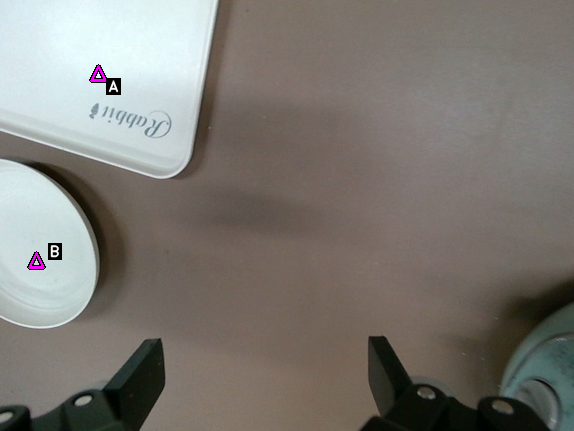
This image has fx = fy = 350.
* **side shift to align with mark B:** 286 mm left
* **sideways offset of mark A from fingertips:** 171 mm left
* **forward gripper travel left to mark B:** 245 mm
